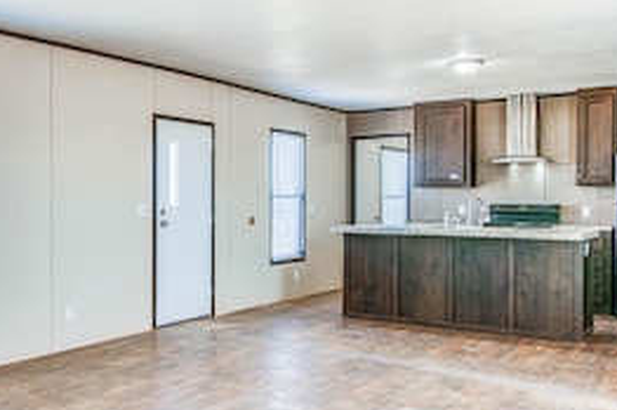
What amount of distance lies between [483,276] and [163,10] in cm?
401

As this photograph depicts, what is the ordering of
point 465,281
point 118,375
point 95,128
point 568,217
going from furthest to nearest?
1. point 568,217
2. point 465,281
3. point 95,128
4. point 118,375

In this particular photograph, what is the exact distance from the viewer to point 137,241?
6.47m

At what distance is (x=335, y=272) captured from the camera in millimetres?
9940

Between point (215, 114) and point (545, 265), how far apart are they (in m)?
3.51

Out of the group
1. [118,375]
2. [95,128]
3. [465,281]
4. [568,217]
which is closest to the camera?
[118,375]

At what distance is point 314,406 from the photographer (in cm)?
441

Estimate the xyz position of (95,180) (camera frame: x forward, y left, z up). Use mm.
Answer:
(5991, 1858, 214)

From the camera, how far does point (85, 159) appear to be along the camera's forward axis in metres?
5.89

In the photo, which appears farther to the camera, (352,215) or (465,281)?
(352,215)

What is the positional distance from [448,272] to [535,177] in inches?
97.1

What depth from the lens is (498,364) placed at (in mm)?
5747

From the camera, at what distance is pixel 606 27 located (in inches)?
221

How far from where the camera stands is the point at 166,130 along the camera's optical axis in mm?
6836

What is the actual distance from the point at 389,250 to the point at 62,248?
341 centimetres

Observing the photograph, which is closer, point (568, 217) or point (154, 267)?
point (154, 267)

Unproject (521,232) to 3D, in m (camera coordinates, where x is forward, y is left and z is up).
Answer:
(6.84, -1.87, -0.25)

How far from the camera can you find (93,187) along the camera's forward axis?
597cm

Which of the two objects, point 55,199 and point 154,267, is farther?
point 154,267

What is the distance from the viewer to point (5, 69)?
5161 mm

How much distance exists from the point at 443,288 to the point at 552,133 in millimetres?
2829

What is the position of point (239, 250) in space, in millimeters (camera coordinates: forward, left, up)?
(7941, 803, -514)

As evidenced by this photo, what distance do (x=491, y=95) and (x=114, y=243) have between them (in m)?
5.04
